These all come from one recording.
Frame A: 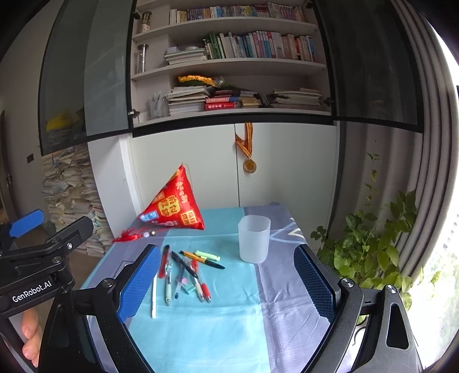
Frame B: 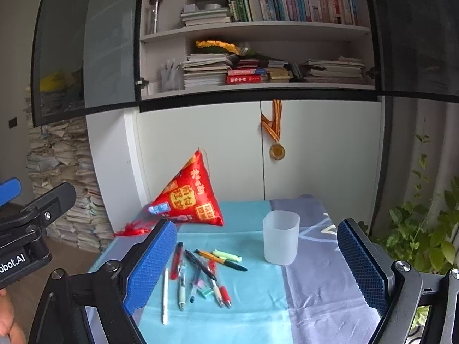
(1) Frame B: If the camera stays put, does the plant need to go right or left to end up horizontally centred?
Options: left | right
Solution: left
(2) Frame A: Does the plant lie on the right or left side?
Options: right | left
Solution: right
